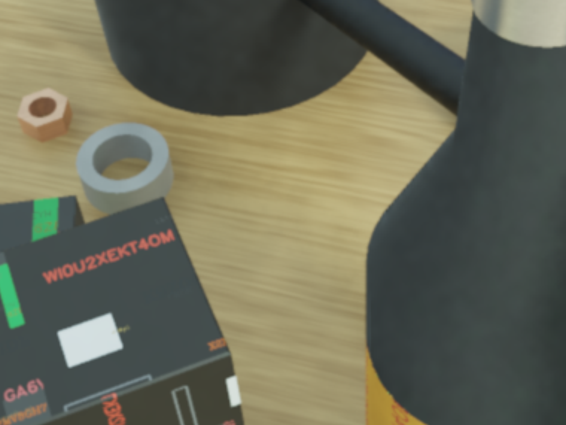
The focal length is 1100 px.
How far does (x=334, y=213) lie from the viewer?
1.861 ft

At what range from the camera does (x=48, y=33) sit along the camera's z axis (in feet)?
2.190

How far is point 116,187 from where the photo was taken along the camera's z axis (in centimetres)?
56.2

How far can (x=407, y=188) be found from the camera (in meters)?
0.305

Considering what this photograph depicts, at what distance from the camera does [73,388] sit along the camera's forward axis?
0.313 meters

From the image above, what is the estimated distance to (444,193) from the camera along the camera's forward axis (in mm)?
278

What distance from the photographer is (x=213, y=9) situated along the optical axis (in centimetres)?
55.1

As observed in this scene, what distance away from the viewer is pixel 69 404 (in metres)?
0.309
